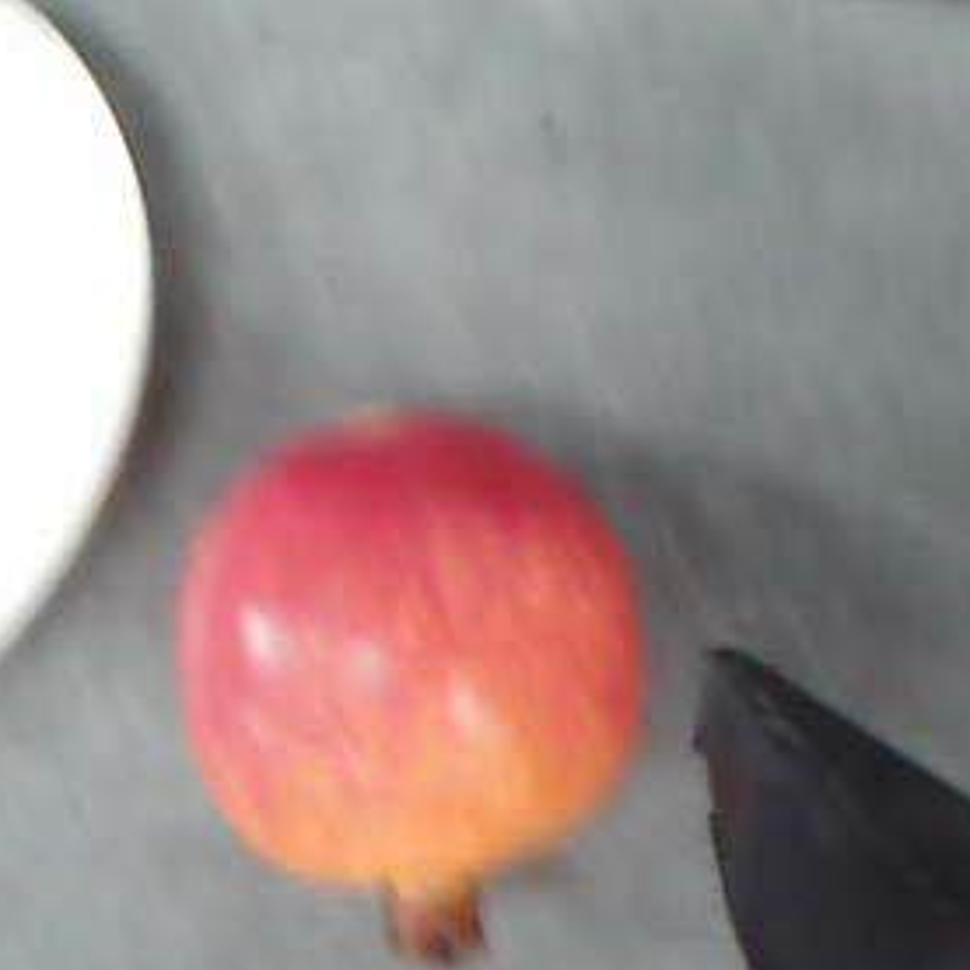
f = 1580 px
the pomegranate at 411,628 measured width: 8 centimeters
